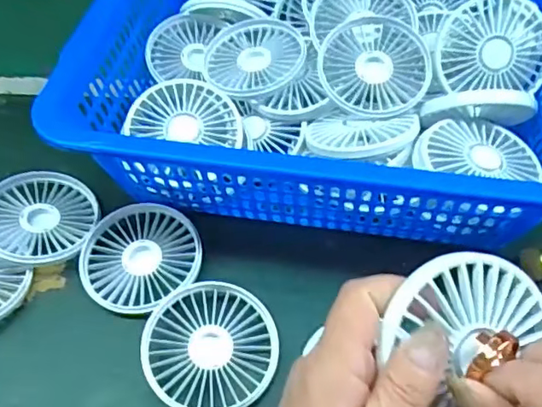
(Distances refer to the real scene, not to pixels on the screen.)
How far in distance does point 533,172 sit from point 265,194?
19.1cm

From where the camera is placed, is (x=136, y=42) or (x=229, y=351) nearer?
(x=229, y=351)

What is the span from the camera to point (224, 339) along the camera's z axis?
0.380 metres

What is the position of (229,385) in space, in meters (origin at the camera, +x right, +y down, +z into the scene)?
(-0.027, 0.118, 0.364)

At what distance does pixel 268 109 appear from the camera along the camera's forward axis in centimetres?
45.6

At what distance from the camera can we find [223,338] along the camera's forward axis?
381 mm

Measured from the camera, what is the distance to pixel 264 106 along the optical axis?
0.456 metres

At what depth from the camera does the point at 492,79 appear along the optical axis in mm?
426

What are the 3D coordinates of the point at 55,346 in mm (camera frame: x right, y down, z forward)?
(-149, 99, 387)

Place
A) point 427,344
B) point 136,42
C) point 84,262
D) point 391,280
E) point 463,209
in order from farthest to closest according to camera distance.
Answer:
1. point 136,42
2. point 84,262
3. point 463,209
4. point 391,280
5. point 427,344

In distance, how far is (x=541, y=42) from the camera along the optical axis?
0.424 metres

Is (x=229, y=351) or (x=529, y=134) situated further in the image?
(x=529, y=134)

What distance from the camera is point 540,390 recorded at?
19.6cm

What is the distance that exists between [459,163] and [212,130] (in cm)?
18.4

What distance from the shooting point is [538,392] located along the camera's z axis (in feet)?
0.644

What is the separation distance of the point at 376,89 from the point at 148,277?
22.7 centimetres

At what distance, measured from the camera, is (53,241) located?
42.7 cm

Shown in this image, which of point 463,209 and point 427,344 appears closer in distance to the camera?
point 427,344

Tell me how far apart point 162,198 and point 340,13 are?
0.213 metres

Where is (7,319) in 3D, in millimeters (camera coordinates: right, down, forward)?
(-190, 83, 401)

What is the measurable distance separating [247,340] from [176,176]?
0.408ft

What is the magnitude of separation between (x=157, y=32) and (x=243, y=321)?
0.886 ft

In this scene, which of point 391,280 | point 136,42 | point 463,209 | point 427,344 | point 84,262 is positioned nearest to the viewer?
point 427,344
